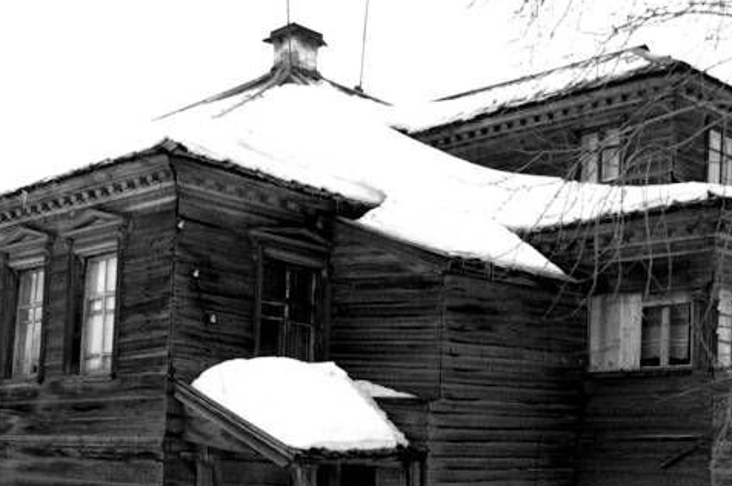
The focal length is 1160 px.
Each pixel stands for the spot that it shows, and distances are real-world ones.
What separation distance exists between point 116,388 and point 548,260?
694 centimetres

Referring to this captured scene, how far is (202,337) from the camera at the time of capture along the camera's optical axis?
16390 mm

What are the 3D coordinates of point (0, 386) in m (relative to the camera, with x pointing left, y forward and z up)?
(5.96, 19.25, -2.36)

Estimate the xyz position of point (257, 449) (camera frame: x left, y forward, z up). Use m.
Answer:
(1.33, 14.33, -2.56)

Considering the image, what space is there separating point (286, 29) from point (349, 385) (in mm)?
10505

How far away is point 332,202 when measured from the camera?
58.4ft

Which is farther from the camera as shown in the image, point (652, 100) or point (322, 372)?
point (322, 372)

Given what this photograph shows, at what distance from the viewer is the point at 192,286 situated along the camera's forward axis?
16.3 meters

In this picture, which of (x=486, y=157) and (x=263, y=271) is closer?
(x=263, y=271)

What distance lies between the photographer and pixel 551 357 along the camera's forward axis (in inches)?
714

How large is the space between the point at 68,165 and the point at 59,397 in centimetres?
357

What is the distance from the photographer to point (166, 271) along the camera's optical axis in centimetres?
1623

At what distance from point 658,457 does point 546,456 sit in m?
1.76

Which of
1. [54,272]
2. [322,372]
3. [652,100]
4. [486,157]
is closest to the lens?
[652,100]

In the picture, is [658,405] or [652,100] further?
[658,405]

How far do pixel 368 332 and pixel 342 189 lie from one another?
2288 millimetres

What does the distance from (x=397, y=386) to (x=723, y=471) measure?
4872 millimetres

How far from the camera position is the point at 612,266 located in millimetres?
17944

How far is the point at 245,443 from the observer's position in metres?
14.6

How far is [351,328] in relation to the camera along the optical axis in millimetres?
17648

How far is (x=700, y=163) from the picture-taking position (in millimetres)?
19493

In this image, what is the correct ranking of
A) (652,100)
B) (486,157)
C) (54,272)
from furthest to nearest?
(486,157)
(54,272)
(652,100)

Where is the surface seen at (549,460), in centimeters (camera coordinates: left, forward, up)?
(-288, 1789, -341)
